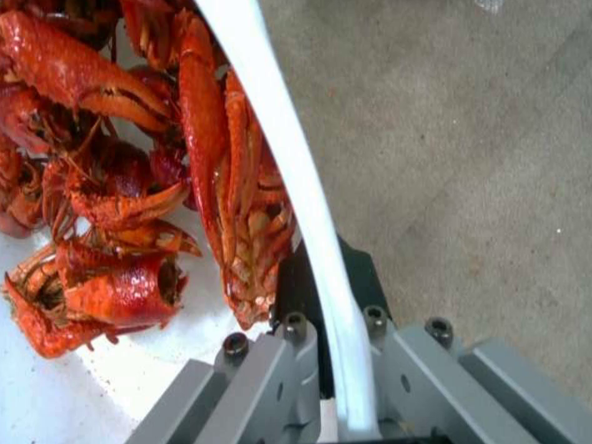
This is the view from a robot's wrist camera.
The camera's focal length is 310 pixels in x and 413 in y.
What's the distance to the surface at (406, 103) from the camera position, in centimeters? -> 65.0
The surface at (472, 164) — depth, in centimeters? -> 63.6
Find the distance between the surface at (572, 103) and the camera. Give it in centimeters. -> 59.0
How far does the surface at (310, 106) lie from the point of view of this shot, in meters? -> 0.699
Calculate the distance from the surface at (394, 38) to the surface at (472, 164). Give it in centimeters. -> 25.6
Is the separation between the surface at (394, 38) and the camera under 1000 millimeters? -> Yep.
